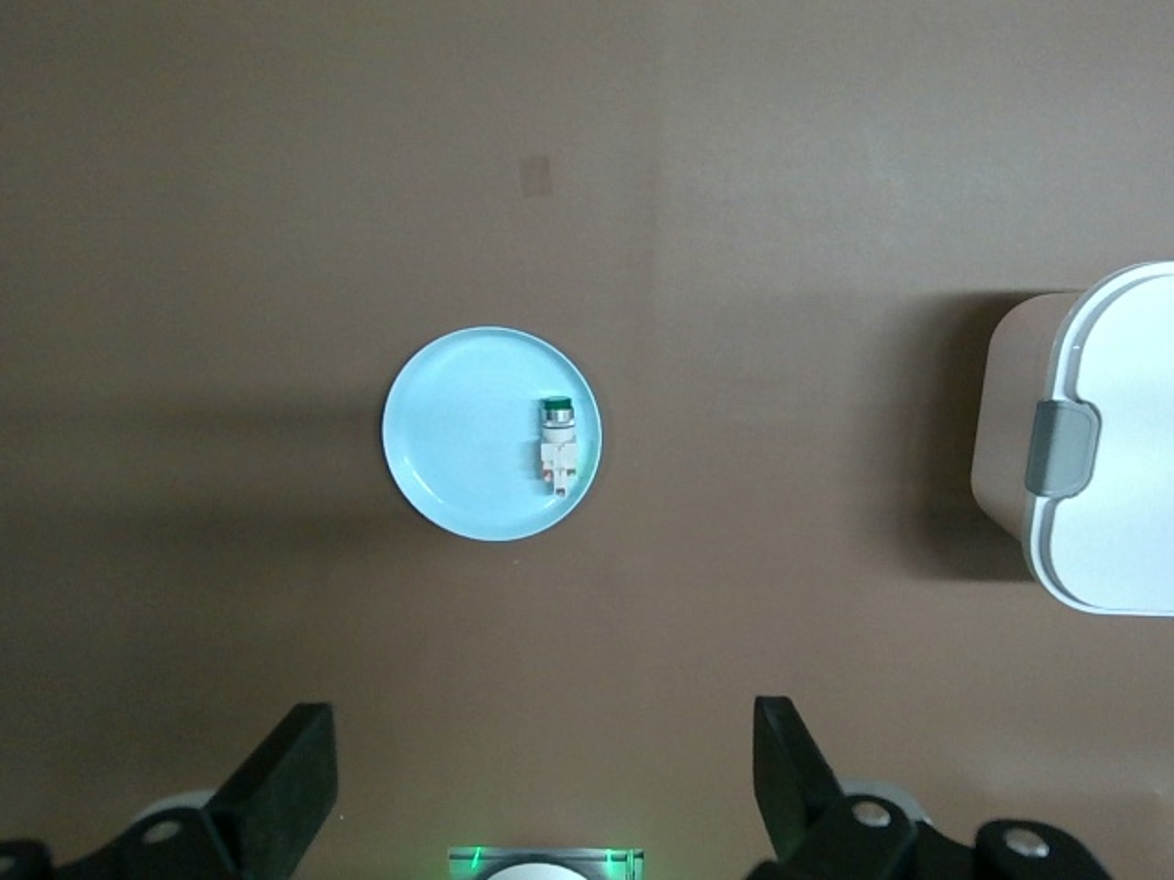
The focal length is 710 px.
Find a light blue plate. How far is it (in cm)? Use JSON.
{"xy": [463, 413], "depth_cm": 60.8}
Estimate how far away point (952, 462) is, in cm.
61.9
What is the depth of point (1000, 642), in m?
0.657
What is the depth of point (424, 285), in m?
0.587
